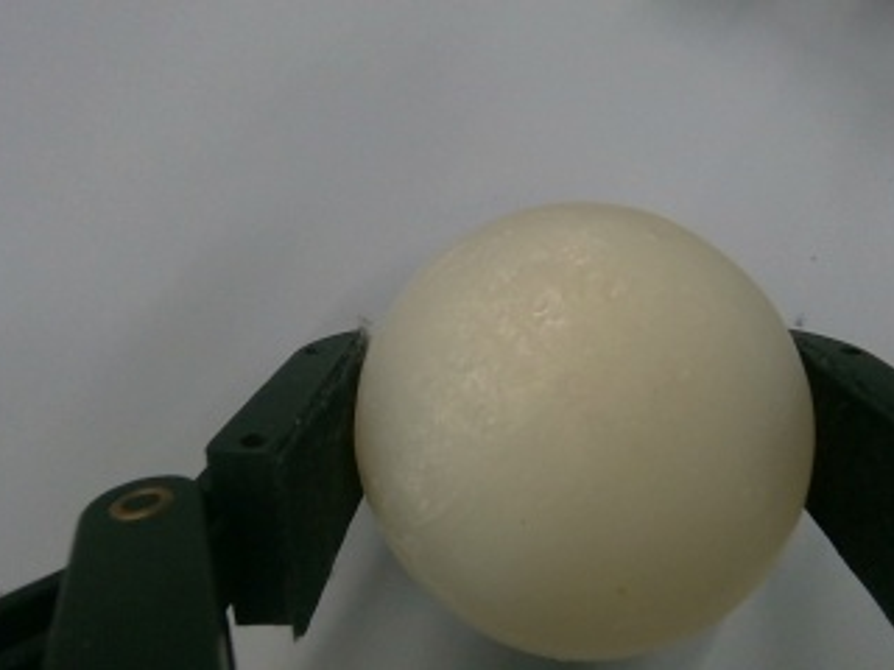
The cream-white ball at <585, 408> measures 6.0 centimetres across.
